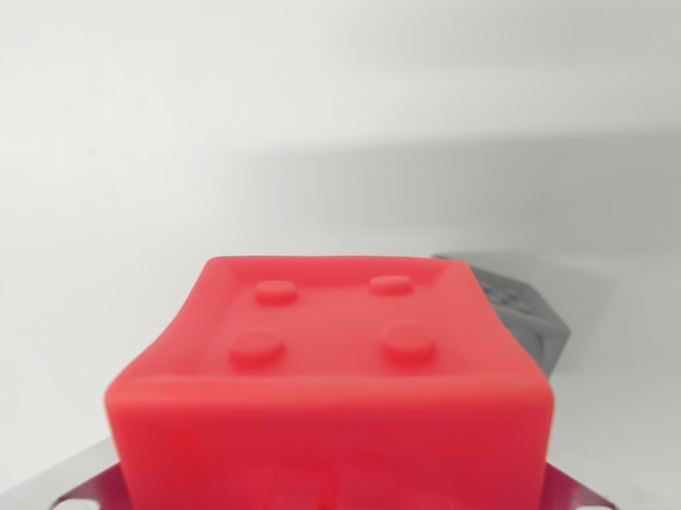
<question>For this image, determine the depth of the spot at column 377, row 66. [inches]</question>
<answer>9.7 inches.</answer>
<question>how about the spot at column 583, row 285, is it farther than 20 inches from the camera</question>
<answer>No.</answer>
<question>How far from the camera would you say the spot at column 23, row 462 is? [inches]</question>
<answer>12.2 inches.</answer>
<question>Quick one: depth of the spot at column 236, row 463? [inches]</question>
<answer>2.7 inches.</answer>
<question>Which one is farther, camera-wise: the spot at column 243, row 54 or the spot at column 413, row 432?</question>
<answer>The spot at column 243, row 54.</answer>
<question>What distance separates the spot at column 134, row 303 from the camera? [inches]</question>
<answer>11.0 inches.</answer>
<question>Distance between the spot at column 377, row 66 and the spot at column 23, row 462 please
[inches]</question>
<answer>11.5 inches.</answer>
